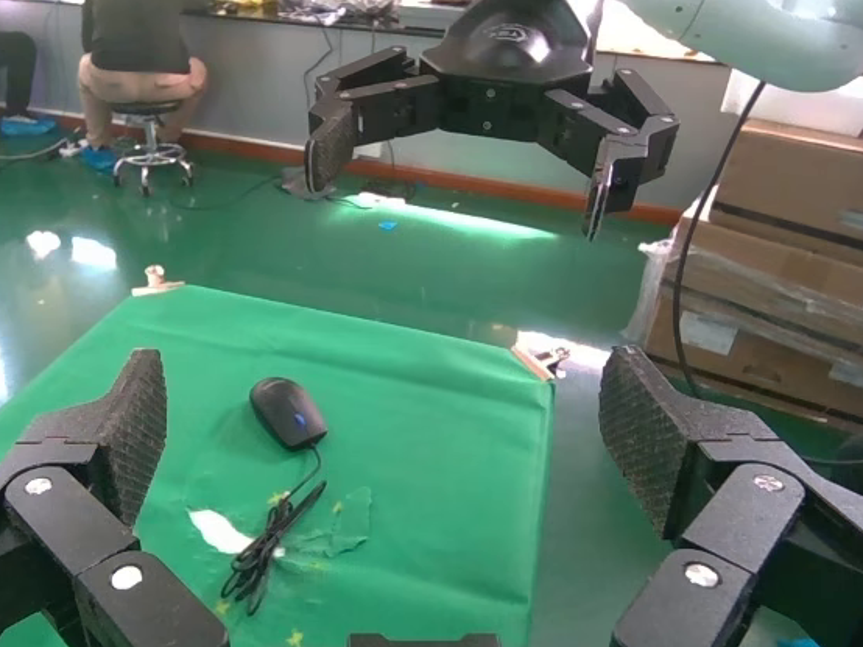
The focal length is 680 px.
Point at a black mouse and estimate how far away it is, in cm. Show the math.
Pixel: (285, 412)
Edge pixels: (267, 428), (309, 396)
Apparent span = √((309 − 267)² + (428 − 396)²) = 53 px
True span ≈ 5.9 cm
Depth = focal length × true span ÷ apparent span = 680 × 5.9 ÷ 53 = 75.7 cm
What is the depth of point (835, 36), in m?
0.422
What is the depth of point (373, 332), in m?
0.910
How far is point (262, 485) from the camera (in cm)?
68.0
